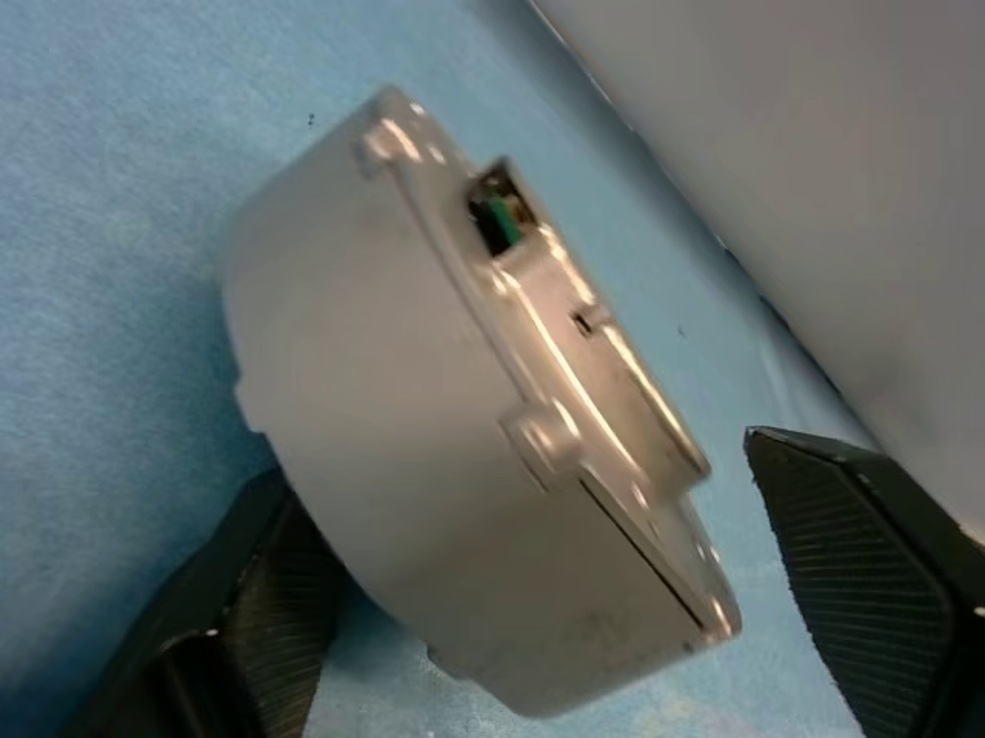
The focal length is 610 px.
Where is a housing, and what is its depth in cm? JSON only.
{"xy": [383, 431], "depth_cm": 6.9}
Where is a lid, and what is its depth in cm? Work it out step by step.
Location: (616, 368)
Opposite edges: (296, 161), (634, 681)
Size in the image = √((634 - 296)² + (681 - 161)²) = 620 px
Actual size ≈ 8.5 cm
Distance from the camera = focal length · actual size / size in the image = 610 · 8.5 / 620 = 8.4 cm
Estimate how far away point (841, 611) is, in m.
0.079
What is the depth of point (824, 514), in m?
0.080
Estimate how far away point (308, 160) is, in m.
0.082
